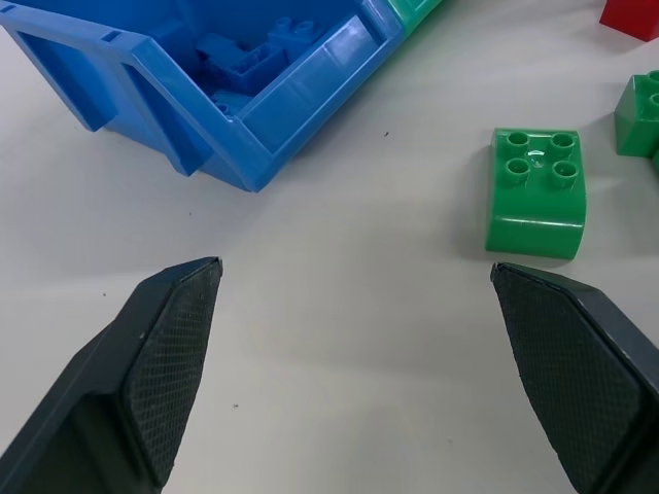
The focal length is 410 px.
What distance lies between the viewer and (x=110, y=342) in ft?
0.207

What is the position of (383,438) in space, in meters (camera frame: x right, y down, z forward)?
(0.016, 0.056, 0.119)

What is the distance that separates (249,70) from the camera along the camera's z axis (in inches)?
9.34

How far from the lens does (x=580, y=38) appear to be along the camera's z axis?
0.727 feet

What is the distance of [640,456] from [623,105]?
6.77 inches

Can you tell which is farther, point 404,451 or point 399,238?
point 399,238

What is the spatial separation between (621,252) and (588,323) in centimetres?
9.9

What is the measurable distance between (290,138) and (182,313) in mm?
119

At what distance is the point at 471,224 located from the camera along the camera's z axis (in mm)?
164

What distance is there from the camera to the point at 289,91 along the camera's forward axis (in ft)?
0.586

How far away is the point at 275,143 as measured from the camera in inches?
6.87

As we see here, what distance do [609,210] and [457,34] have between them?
147mm

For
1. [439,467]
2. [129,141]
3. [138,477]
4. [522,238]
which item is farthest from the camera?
[129,141]

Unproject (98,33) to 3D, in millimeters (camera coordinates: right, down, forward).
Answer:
(-96, -89, 166)

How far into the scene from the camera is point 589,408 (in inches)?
2.56

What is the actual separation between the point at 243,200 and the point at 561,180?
0.137 metres

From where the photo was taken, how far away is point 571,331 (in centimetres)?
7.1

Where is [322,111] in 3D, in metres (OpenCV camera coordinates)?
(-0.003, -0.063, 0.186)

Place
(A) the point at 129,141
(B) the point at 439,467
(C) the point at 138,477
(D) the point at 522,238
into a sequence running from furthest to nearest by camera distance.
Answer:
1. (A) the point at 129,141
2. (D) the point at 522,238
3. (B) the point at 439,467
4. (C) the point at 138,477

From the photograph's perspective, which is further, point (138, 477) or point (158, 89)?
point (158, 89)

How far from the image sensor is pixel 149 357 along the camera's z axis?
0.207 ft

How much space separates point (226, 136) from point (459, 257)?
0.105 metres
